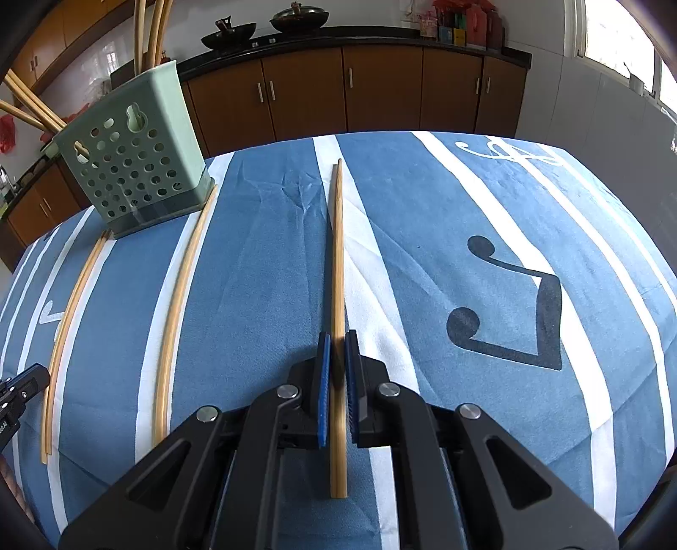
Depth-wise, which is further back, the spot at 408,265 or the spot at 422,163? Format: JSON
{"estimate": "spot at 422,163"}

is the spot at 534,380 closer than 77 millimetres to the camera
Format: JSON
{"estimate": false}

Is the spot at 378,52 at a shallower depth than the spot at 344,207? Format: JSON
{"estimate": false}

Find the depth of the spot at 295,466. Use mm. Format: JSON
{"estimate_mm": 95}

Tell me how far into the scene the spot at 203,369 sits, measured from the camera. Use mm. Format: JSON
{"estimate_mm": 126}

